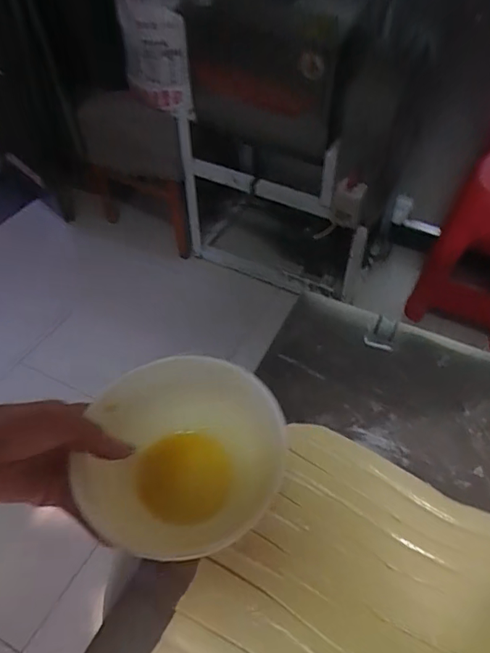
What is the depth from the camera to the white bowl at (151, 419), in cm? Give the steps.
Opposite edges: (69, 458), (285, 458)
Actual span across the line of sight ≈ 15.9 cm
Apparent span = 285 − 69 = 216 px
Focal length ≈ 480 px
Distance from the camera = focal length × actual span ÷ apparent span = 480 × 15.9 ÷ 216 = 35.3 cm
